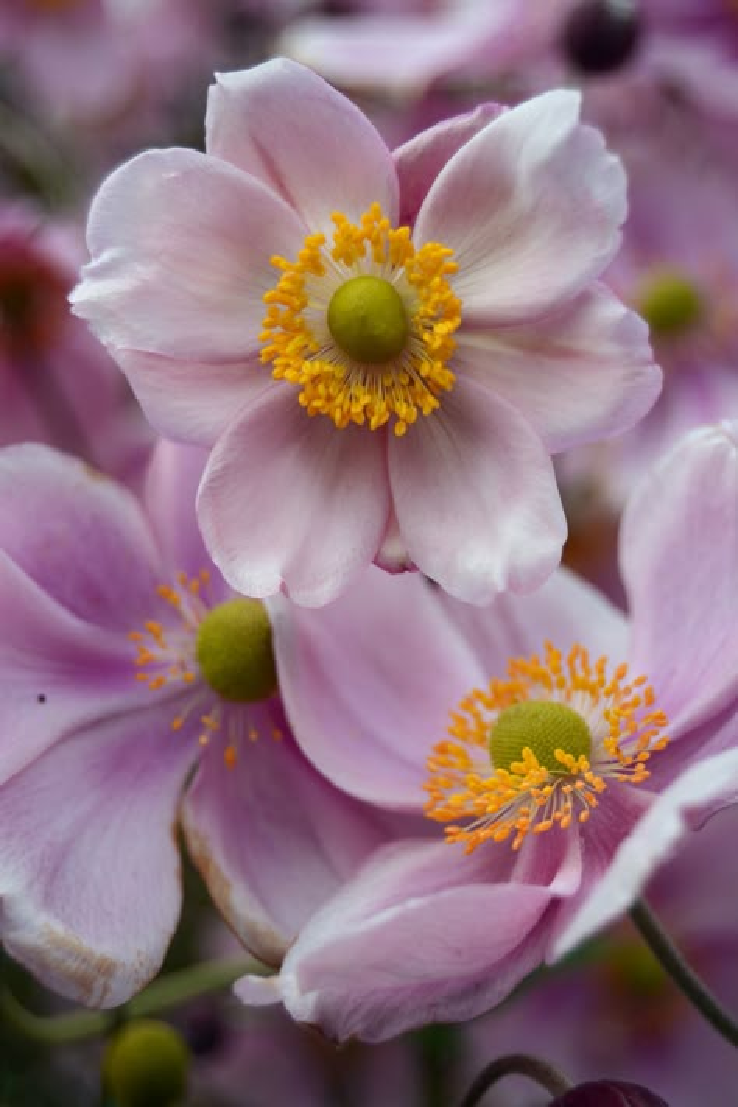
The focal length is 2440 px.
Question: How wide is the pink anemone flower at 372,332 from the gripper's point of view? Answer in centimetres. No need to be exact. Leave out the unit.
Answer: 6

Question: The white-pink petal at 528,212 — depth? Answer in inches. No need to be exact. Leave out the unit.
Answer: 10

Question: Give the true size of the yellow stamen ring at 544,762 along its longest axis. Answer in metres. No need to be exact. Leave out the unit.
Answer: 0.03

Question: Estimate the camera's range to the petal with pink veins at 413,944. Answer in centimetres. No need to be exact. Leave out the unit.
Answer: 23

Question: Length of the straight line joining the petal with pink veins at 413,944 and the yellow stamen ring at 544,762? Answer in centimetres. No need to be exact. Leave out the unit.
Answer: 3

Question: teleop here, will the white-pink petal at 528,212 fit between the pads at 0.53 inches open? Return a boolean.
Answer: False

